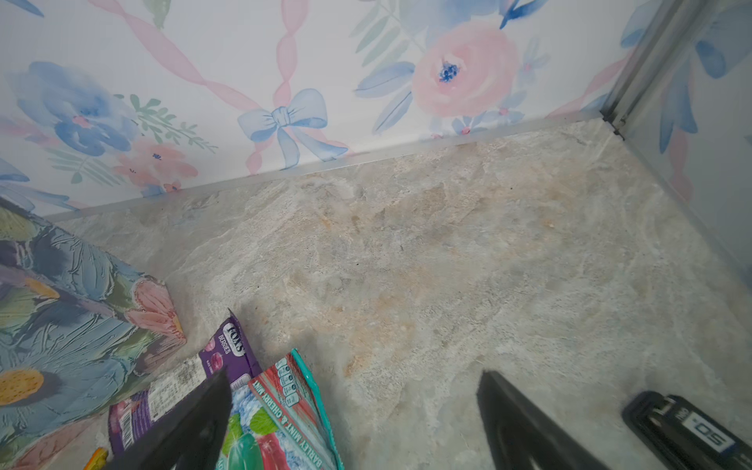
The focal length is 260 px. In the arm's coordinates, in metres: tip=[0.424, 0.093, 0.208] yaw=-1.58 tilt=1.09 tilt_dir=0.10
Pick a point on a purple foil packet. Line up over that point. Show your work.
Purple foil packet: at (139, 410)
Spot straight below the gripper: (395, 415)
Gap right in the picture ≈ -0.257 m
Gap up in the picture ≈ 0.007 m
Picture right, in the arm's axes = (cos(yaw), sin(yaw)) = (cos(-1.58), sin(-1.58)) = (-0.009, -1.000)
Picture up, in the arm's axes = (-sin(yaw), cos(yaw)) = (1.000, -0.009)
Move = gap right × picture right + gap up × picture up = -0.257 × (-0.009, -1.000) + 0.007 × (1.000, -0.009) = (0.009, 0.257) m
Target = tip + move = (0.424, 0.093) + (0.009, 0.257) = (0.433, 0.350) m
Length of the move = √(0.009² + 0.257²) = 0.257 m
Already lined up (within 0.02 m)? 0.257 ≥ 0.02, so no
